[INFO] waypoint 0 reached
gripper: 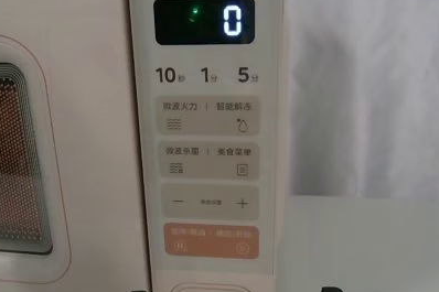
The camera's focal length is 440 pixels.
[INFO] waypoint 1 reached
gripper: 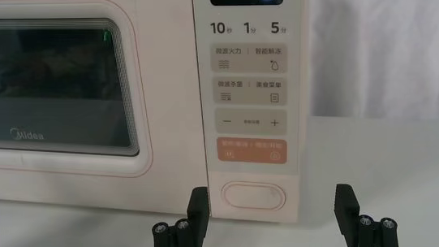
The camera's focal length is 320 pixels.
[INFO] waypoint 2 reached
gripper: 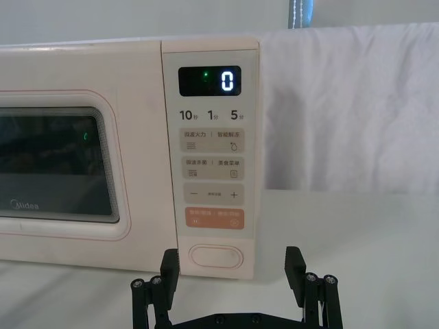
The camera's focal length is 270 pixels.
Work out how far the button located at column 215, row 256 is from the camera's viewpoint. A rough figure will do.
28 cm

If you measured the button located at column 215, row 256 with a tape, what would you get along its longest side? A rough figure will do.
6 cm

